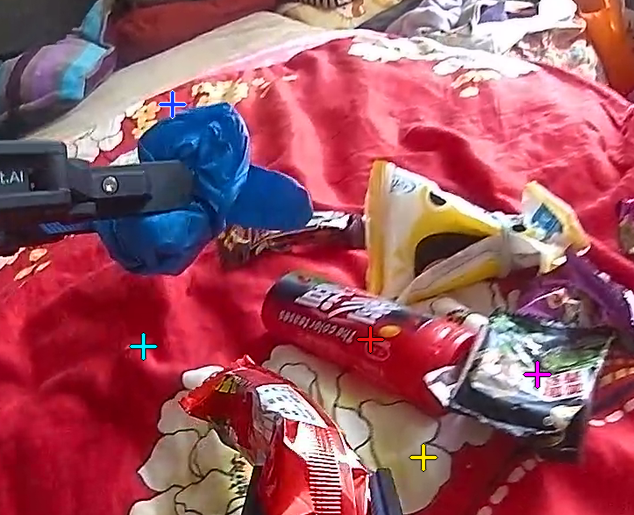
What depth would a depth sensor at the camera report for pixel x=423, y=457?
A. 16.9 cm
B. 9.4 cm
A. 16.9 cm

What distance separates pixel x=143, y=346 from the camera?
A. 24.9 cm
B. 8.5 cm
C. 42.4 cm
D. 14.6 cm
A. 24.9 cm

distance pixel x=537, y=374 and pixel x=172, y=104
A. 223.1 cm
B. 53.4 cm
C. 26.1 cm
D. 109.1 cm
B. 53.4 cm

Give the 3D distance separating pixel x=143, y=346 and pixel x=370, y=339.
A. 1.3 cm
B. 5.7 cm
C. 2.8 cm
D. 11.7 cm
D. 11.7 cm

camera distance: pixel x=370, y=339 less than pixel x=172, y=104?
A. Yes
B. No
A. Yes

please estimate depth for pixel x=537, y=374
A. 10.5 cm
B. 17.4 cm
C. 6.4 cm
B. 17.4 cm

